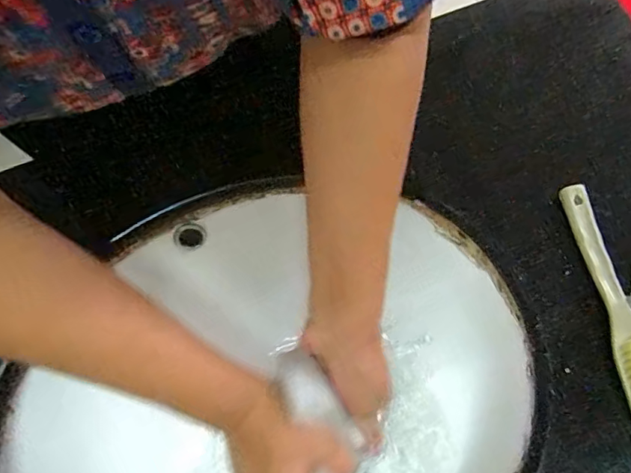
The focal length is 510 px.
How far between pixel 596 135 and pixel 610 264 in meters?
0.152

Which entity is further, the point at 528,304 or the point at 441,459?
the point at 441,459

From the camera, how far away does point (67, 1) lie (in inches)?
10.39

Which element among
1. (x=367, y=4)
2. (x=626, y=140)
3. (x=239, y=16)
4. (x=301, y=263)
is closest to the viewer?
(x=367, y=4)

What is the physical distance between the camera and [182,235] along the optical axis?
49.8 centimetres

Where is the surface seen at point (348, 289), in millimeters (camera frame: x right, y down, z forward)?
(26, 40, 377)

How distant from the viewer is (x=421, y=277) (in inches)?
20.96

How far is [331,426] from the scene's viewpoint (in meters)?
0.386

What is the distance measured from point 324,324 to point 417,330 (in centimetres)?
17.5

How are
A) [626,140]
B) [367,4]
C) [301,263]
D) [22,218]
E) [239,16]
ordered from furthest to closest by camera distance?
[301,263]
[626,140]
[22,218]
[239,16]
[367,4]

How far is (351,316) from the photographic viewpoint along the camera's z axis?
377 mm

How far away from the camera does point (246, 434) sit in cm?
37.2

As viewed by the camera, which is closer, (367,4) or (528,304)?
(367,4)

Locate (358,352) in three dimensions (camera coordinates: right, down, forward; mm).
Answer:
(34, 88, 376)

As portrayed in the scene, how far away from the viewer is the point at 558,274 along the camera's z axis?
40.0 cm

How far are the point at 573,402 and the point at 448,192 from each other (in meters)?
0.208

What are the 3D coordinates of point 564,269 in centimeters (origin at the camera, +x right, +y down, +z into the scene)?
(21.2, 2.8, 40.0)

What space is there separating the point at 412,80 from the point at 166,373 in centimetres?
25.8

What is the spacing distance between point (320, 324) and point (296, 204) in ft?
0.891

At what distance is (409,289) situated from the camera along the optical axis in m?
0.539

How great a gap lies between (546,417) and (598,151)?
26.6 cm

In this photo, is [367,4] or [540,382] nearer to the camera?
[367,4]

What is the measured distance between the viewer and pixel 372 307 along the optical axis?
1.227 ft
